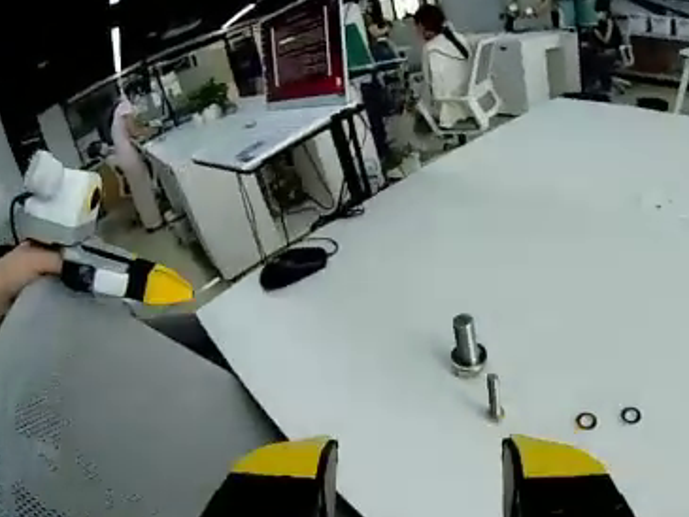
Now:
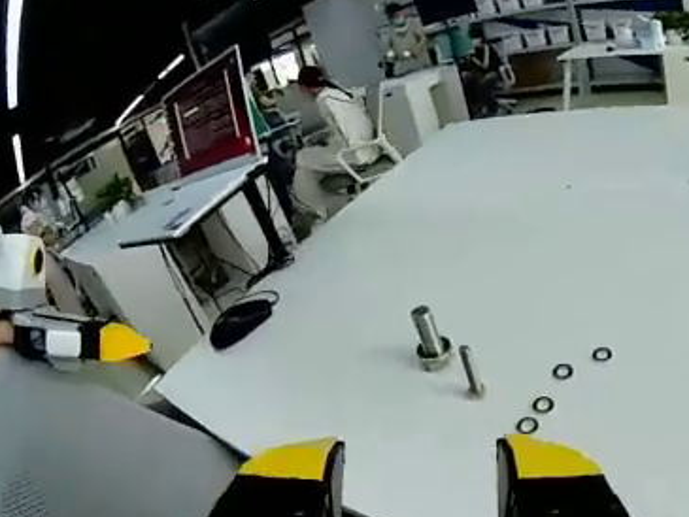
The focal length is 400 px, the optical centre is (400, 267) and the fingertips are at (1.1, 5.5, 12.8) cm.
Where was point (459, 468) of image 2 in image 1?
[462, 495]
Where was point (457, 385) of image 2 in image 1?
[479, 404]
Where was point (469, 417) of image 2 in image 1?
[482, 441]
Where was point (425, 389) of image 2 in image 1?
[448, 397]
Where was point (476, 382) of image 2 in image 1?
[497, 407]
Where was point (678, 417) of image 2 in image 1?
[675, 508]
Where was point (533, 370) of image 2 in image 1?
[557, 409]
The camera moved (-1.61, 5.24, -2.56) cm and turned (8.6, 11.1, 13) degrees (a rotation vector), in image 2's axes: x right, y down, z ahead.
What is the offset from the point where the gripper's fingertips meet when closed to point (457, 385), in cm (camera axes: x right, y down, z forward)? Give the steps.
In image 1: (479, 404)
Lens distortion: small
With the camera's turn undone = (479, 404) rotated by (-8.6, -11.1, -13) degrees = (440, 456)
Parallax in y = 456 - 385 = 71 px
Pixels from centre = 456 - 267 = 189 px
Depth = (focal length × move down - pixels from centre × move ahead) / parallax = (400 × 5.24 - 189 × (-2.56)) / 71 = (2096 - (-483.84)) / 71 = 2579.84 / 71 = 36.3 cm
Right of the camera ≈ 5.4 cm
Down from the camera ≈ 11.2 cm
Offset = (right, down, depth) - fingertips = (5.4, 11.2, 36.3) - (1.1, 5.5, 12.8) = (4.3, 5.7, 23.5) cm
If I closed now, would that point be between the fingertips? no
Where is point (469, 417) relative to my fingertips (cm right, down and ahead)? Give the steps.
In image 1: (482, 441)
Lens distortion: significant, but it mostly cancels in the depth
With the camera's turn undone = (482, 441) rotated by (-8.6, -11.1, -13) degrees = (453, 495)
Parallax in y = 495 - 417 = 78 px
Pixels from centre = 495 - 267 = 228 px
Depth = (focal length × move down - pixels from centre × move ahead) / parallax = (400 × 5.24 - 228 × (-2.56)) / 78 = (2096 - (-583.68)) / 78 = 2679.68 / 78 = 34.4 cm
Right of the camera ≈ 6.3 cm
Down from the camera ≈ 13.8 cm
Offset = (right, down, depth) - fingertips = (6.3, 13.8, 34.4) - (1.1, 5.5, 12.8) = (5.2, 8.3, 21.6) cm
If I closed now, would that point be between the fingertips? no
